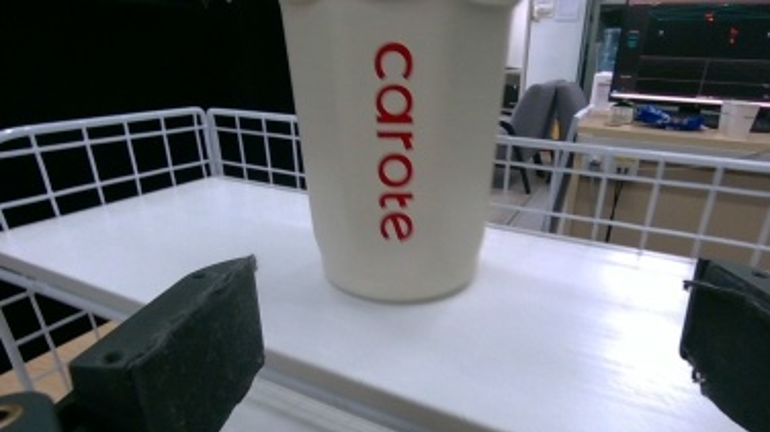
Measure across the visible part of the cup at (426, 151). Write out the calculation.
Real span ≈ 7.1 cm
Edge pixels: (304, 151), (494, 151)
Span in the image = 494 - 304 = 190 px
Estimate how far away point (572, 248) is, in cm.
23.3
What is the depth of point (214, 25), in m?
1.142
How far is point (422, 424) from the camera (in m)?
0.128
